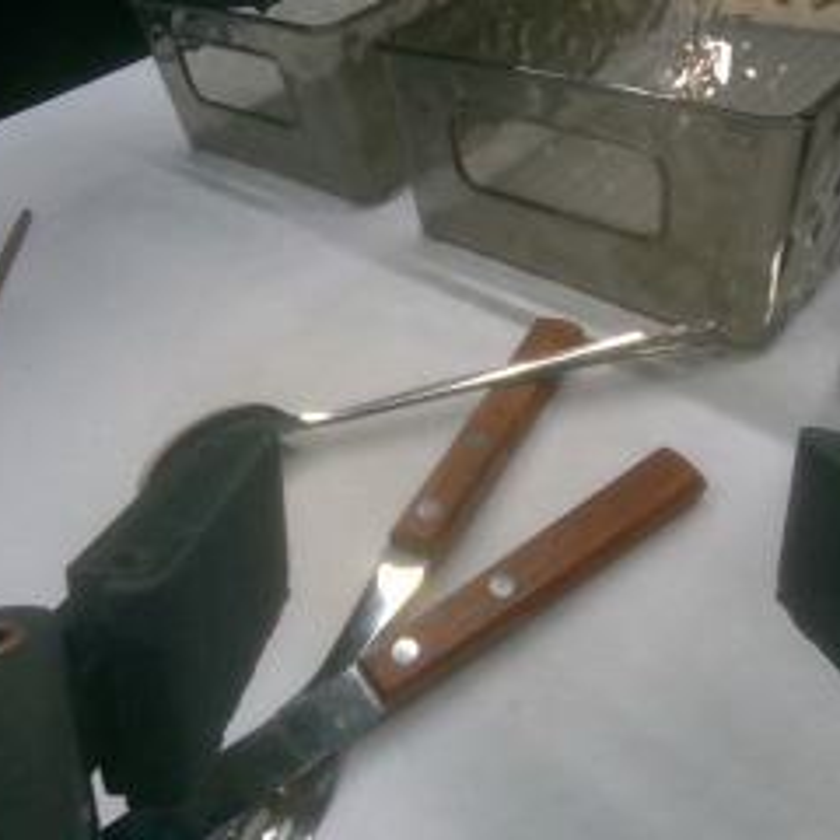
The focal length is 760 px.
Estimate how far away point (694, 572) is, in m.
0.188
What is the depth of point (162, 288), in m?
0.316
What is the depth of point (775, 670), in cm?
16.8
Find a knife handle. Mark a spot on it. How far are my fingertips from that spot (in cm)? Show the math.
Where the fingertips would meet: at (524, 464), depth ≈ 11.2 cm
Knife handle: at (425, 649), depth ≈ 16.9 cm
Forward = object depth − fingertip depth = 16.9 − 11.2 = 5.7 cm
Right of the fingertips ≈ -1.7 cm
Down from the fingertips ≈ 4.4 cm
Distance = √(forward² + right² + down²) = √(5.7² + (-1.7)² + 4.4²) = 7.4 cm
